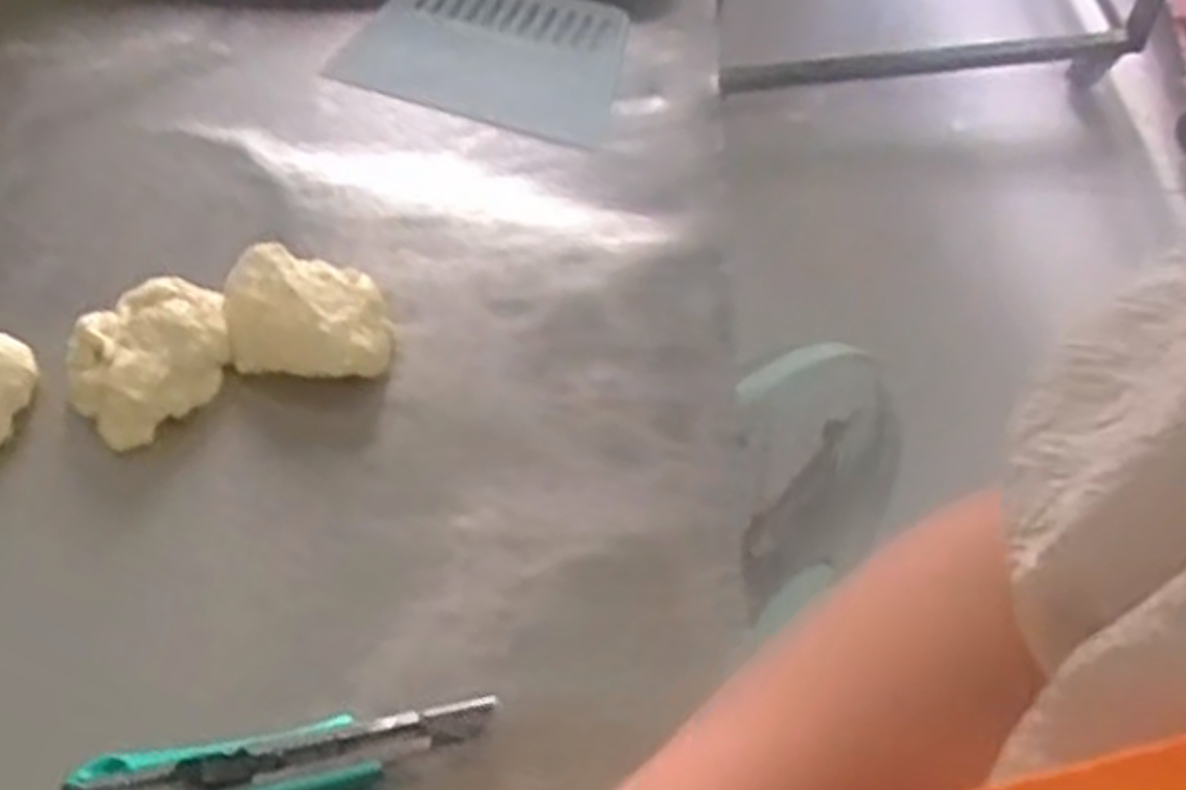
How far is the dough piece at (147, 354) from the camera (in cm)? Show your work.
Edge pixels: (147, 280), (147, 446)
Real size ≈ 8.2 cm
Size in the image = 446 − 280 = 166 px
Focal length ≈ 1400 px
Depth = focal length × real size ÷ size in the image = 1400 × 8.2 ÷ 166 = 69.2 cm
